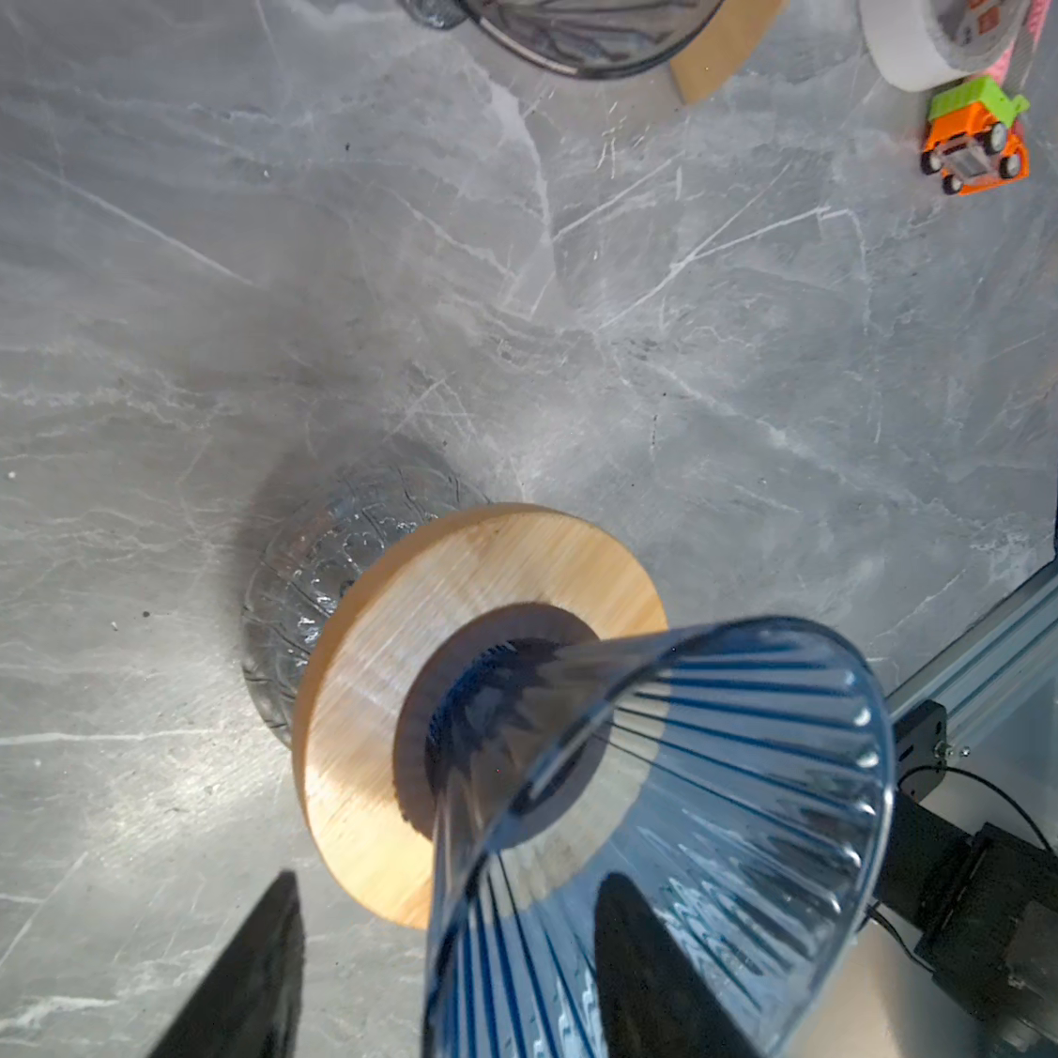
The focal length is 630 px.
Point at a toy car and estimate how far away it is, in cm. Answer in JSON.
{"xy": [978, 154], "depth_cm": 30.4}
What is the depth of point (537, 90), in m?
0.23
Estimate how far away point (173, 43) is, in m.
0.18
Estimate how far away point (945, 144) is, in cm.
30.8
